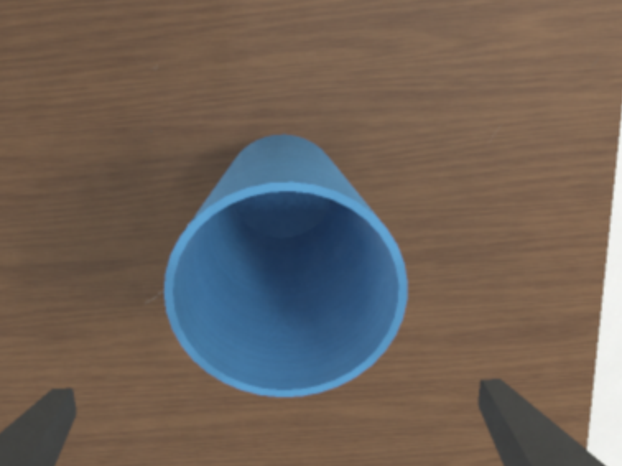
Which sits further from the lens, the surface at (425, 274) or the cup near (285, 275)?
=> surface at (425, 274)
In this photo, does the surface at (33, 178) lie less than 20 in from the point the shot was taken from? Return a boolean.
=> True
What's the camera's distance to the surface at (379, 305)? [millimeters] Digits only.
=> 223
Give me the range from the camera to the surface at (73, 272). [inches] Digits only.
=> 12
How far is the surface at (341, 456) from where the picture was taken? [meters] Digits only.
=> 0.38
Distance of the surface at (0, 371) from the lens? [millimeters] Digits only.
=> 341
